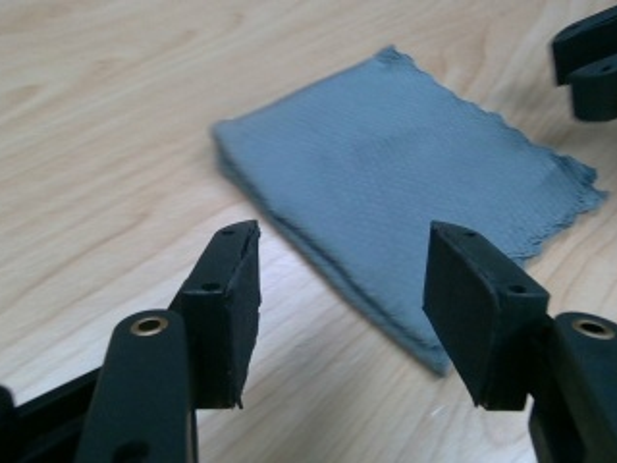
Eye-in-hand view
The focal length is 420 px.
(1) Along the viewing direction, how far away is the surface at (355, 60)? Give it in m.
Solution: I'd say 0.227 meters.
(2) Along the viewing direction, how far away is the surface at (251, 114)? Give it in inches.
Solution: Looks like 7.3 inches.
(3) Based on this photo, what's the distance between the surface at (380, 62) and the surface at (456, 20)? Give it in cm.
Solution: Roughly 8.7 centimeters.
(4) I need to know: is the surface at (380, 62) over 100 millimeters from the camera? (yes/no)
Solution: Yes
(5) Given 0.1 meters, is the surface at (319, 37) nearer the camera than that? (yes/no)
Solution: No
